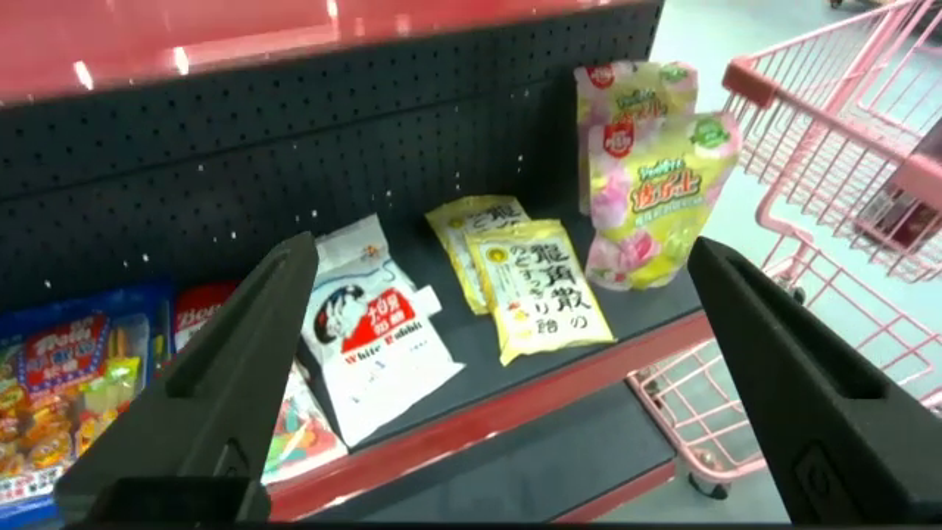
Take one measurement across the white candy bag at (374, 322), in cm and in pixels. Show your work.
True size ≈ 12.5 cm
Edges: (314, 354), (422, 297)
Size in the image = √((422 − 314)² + (354 − 297)²) = 122 px
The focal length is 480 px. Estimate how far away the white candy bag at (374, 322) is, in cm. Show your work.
Depth = focal length × true size ÷ size in the image = 480 × 12.5 ÷ 122 = 49.2 cm
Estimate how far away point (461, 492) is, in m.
0.80
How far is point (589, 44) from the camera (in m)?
0.59
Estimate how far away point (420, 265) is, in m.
0.60
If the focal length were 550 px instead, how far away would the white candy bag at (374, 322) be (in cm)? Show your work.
Depth = focal length × true size ÷ size in the image = 550 × 12.5 ÷ 122 = 56.4 cm
